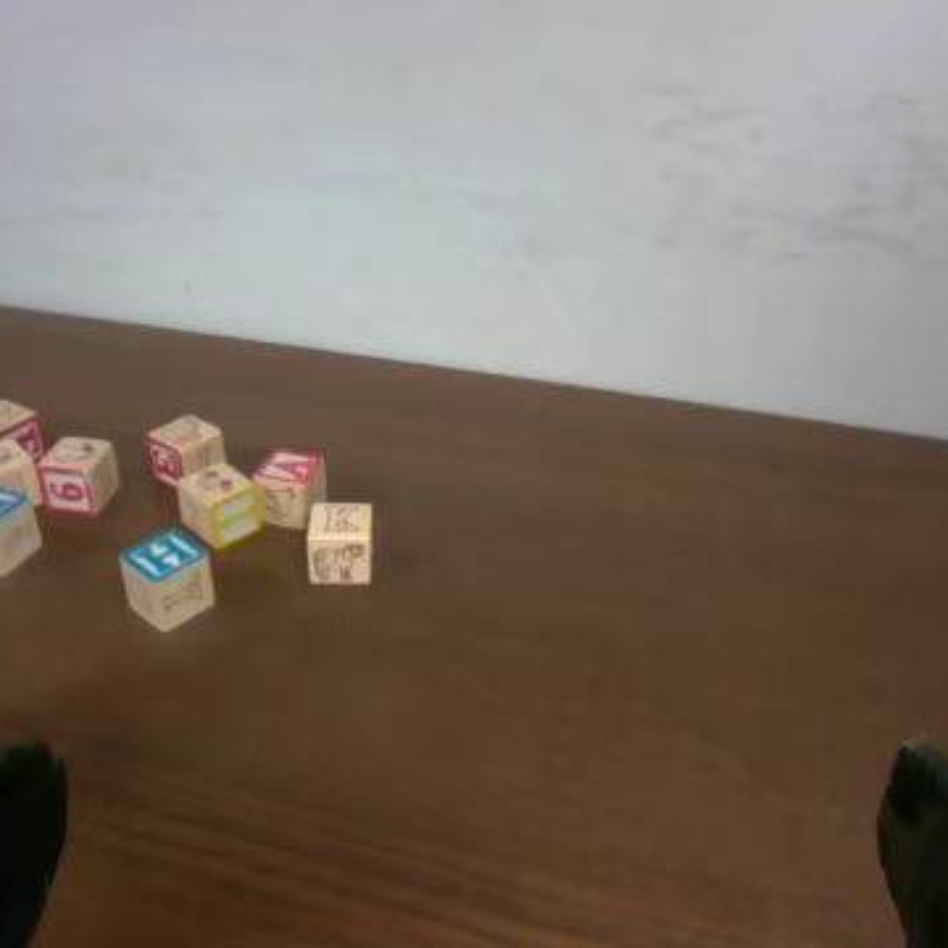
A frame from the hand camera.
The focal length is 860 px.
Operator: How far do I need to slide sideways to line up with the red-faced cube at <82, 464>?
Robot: 209 millimeters left
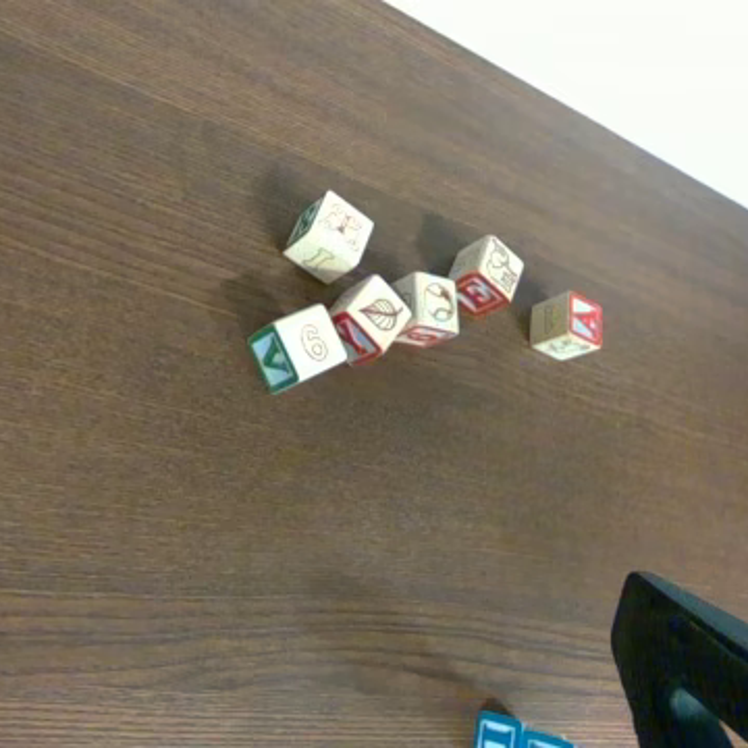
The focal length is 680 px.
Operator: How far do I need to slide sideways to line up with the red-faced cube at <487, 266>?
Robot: 114 millimeters right
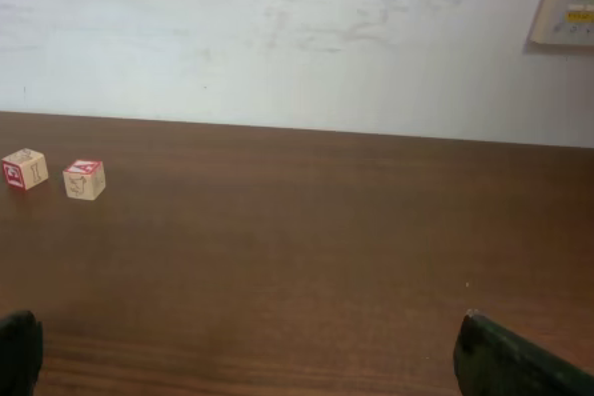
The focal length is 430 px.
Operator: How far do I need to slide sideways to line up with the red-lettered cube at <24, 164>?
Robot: 232 millimeters left
